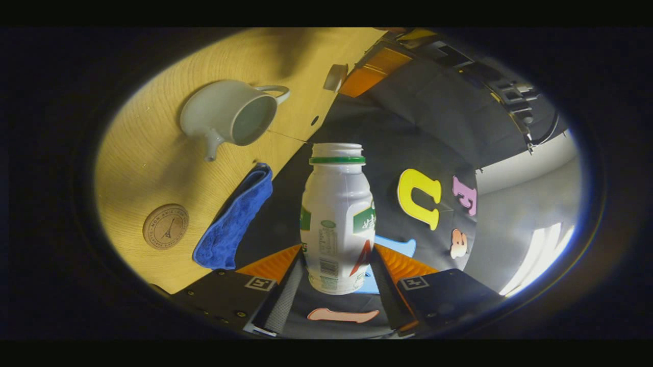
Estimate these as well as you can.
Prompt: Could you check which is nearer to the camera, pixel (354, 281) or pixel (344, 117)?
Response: Pixel (354, 281).

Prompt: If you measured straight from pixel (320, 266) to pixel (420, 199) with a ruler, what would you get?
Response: Approx. 26.2 inches.

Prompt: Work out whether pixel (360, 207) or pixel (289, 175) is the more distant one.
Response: Pixel (289, 175).

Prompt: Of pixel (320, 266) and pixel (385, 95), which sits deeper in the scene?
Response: Pixel (385, 95).

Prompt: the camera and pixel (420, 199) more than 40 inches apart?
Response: No.

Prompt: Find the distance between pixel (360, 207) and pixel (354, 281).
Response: Approx. 3.3 inches.

